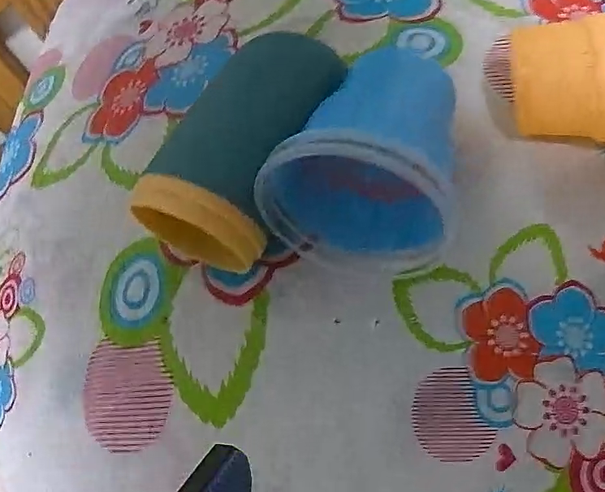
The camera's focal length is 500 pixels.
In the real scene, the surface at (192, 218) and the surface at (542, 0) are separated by 9.9 inches, point to point.
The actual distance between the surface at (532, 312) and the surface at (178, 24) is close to 12.8 inches.
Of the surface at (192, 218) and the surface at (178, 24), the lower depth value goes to the surface at (192, 218).
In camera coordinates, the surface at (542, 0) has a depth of 10.5 inches.
